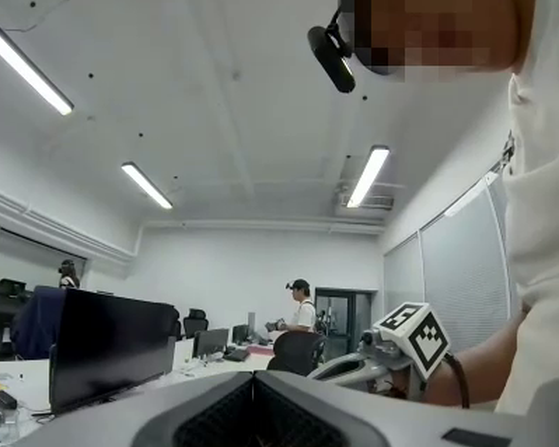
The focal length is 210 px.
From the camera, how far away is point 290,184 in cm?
397.9

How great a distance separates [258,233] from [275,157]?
4.892ft

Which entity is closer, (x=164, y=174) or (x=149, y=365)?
(x=149, y=365)

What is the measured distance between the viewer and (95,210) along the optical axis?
3.230 meters

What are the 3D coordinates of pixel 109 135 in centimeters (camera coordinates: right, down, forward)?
(-250.1, -146.9, 259.8)

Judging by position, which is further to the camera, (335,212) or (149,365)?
(335,212)

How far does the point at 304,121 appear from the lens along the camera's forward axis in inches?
112.36

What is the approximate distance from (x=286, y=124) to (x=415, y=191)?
6.493 ft

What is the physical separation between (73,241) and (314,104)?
4.476 metres

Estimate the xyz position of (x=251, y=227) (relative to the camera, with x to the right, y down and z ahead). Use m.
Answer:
(-0.531, 0.074, 4.022)

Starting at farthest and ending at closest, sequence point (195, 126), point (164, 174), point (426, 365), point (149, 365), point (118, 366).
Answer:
point (164, 174)
point (195, 126)
point (149, 365)
point (118, 366)
point (426, 365)

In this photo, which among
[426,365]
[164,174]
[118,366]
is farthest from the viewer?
[164,174]

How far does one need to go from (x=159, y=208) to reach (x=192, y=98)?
2.955 m

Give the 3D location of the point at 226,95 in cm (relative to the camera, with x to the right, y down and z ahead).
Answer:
(-60.3, -157.7, 241.3)

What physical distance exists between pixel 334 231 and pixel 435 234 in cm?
200.1

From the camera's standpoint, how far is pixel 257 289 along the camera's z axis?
3.713m

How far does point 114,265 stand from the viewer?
3747 mm

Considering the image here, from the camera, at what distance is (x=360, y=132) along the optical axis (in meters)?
3.048

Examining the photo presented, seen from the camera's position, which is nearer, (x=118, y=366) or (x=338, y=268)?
(x=118, y=366)

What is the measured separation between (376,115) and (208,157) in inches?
101.34

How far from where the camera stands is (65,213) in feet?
8.457

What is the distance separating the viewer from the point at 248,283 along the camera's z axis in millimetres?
3758

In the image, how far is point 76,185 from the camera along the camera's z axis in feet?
9.233
